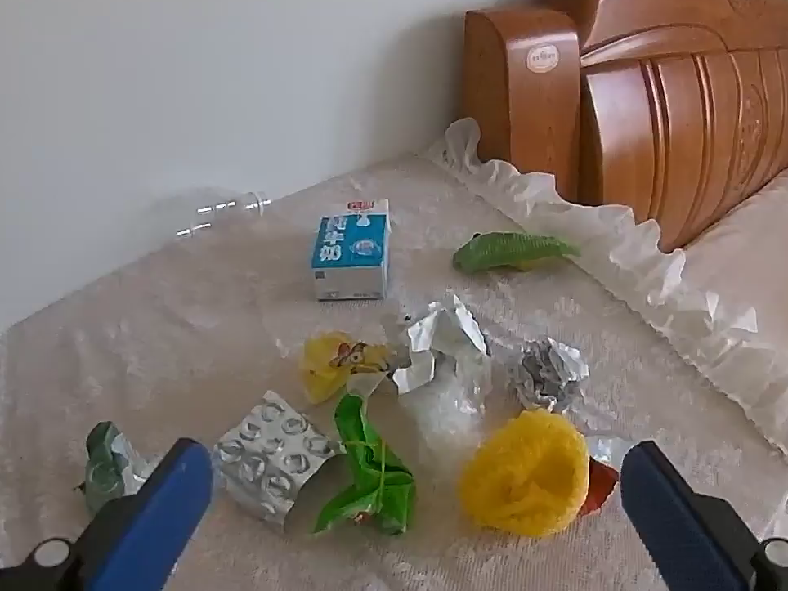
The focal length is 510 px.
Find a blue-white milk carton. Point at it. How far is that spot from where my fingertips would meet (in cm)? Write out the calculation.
Where the fingertips would meet: pixel (415, 445), depth: about 13.1 cm
Blue-white milk carton: pixel (349, 257), depth: about 43.1 cm
Forward = object depth - fingertip depth = 43.1 - 13.1 = 30.0 cm
Right of the fingertips: about -5.7 cm
Down from the fingertips: about -8.3 cm
Straight-line distance = sqrt(forward^2 + right^2 + down^2) = sqrt(30.0^2 + (-5.7)^2 + (-8.3)^2) = 31.6 cm
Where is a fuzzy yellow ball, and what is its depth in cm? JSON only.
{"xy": [526, 482], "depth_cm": 27.5}
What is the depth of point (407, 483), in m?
0.29
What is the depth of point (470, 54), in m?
0.55
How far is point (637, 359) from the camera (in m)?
0.39
